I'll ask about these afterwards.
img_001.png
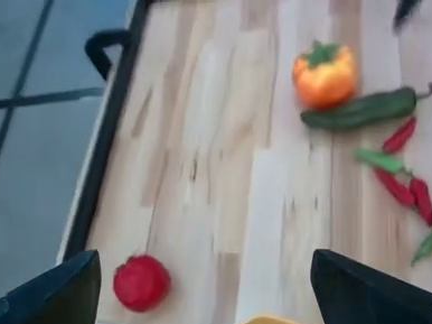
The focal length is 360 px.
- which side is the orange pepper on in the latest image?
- right
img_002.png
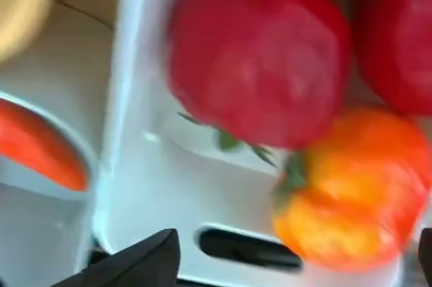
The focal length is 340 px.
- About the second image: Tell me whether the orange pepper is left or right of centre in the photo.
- right
